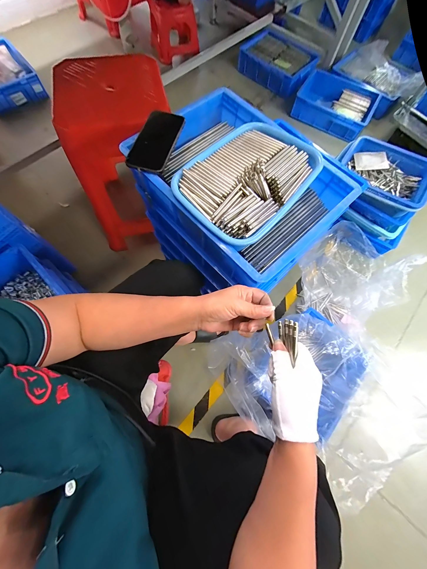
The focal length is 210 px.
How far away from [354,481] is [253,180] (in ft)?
2.468

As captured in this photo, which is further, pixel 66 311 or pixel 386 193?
pixel 386 193

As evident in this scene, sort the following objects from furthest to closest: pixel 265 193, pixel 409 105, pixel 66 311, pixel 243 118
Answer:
pixel 409 105, pixel 243 118, pixel 265 193, pixel 66 311

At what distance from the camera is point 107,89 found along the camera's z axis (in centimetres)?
54.1

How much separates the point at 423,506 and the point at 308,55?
83.83 inches

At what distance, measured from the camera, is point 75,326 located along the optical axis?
1.017 feet

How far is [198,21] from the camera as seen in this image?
62.01 inches

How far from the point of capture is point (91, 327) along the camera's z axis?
1.036 feet

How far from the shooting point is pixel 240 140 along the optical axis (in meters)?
0.467

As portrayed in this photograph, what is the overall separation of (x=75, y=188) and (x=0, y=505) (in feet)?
3.929

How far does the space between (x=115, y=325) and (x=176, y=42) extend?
1850 mm

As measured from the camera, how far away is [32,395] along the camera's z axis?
0.633 ft

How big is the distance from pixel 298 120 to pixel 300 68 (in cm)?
29.0

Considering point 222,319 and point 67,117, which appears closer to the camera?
point 222,319

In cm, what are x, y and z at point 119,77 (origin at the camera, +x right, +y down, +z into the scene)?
(-24.4, -53.9, 55.8)

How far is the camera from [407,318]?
87.1 centimetres

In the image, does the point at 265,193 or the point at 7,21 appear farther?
the point at 7,21

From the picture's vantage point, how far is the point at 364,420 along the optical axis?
708 mm

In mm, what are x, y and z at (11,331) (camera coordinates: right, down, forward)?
(-207, 48, 220)

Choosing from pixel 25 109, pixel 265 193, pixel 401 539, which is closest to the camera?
pixel 265 193

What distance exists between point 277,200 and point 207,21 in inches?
80.72

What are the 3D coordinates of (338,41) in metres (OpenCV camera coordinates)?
(0.686, -1.333, 1.177)

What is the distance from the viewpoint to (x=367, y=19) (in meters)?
1.410
